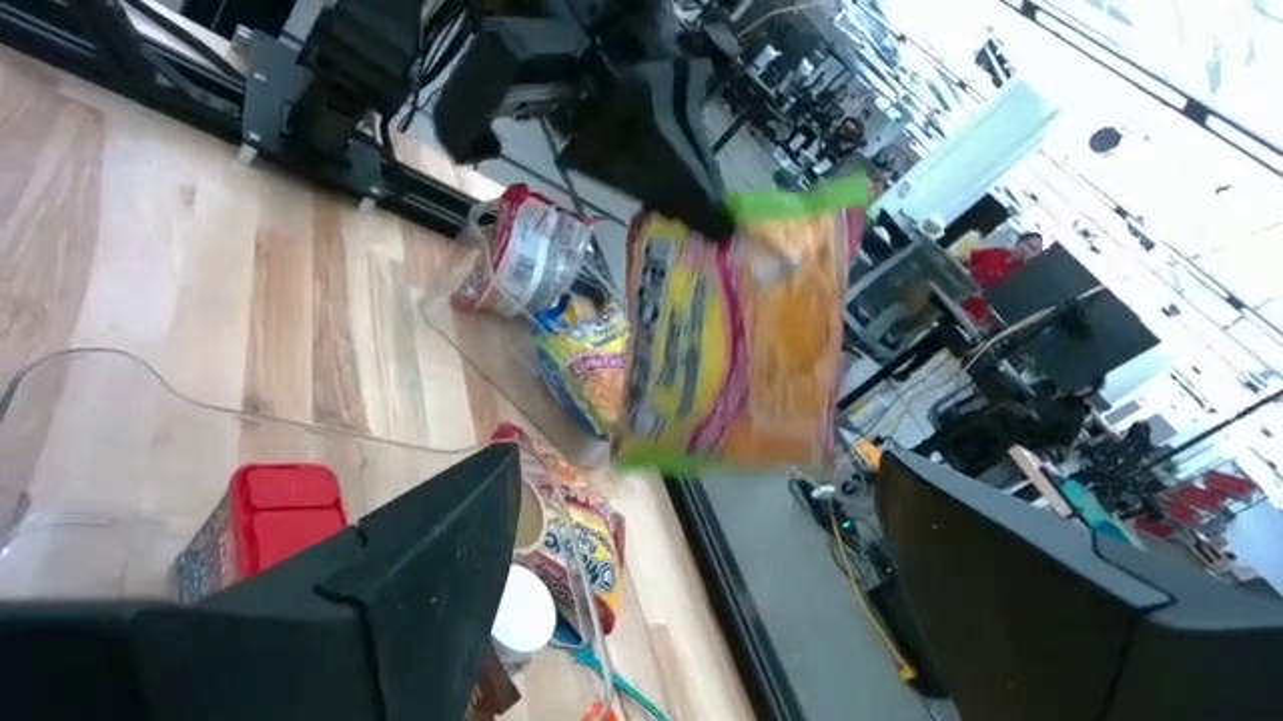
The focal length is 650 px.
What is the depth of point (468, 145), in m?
0.236
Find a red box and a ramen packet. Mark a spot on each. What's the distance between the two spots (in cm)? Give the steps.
Red box: pixel (277, 513), depth ≈ 28.9 cm
Ramen packet: pixel (732, 301), depth ≈ 29.1 cm
Gap in the image plane ≈ 22.4 cm
Depth gap = 29.1 - 28.9 = 0.2 cm
Distance = √(gap in the image plane² + depth gap²) = √(22.4² + 0.2²) = 22.4 cm
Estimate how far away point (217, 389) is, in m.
0.406
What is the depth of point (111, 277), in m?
0.406
